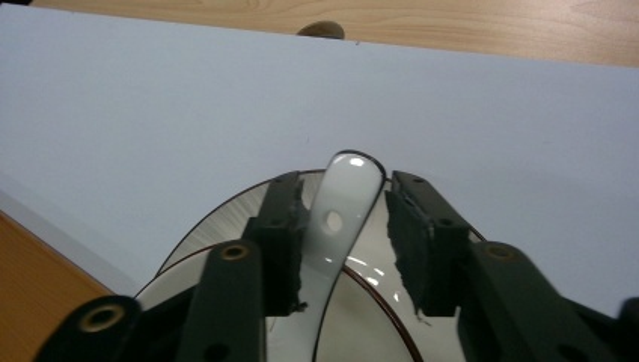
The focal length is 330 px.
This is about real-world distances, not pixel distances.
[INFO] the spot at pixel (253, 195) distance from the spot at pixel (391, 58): 5.4 inches.
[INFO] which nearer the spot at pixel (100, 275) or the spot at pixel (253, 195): The spot at pixel (253, 195).
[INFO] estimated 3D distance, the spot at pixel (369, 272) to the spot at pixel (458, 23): 8.1 inches.
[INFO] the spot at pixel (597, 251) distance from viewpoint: 5.7 inches.
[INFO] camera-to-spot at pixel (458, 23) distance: 9.9 inches.
